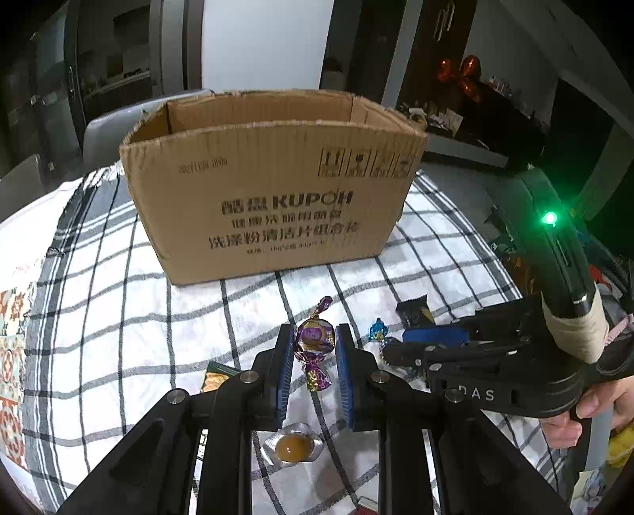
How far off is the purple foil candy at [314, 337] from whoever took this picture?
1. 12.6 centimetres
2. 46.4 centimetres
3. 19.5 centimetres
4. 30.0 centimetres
1
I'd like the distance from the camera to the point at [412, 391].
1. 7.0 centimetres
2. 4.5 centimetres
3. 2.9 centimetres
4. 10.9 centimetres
1
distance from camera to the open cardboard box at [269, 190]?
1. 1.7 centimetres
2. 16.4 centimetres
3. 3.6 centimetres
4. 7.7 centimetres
2
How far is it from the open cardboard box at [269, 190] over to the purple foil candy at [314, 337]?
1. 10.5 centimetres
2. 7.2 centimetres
1
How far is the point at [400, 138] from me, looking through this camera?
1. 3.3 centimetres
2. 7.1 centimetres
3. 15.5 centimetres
3
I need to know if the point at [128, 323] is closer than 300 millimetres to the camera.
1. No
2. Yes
2
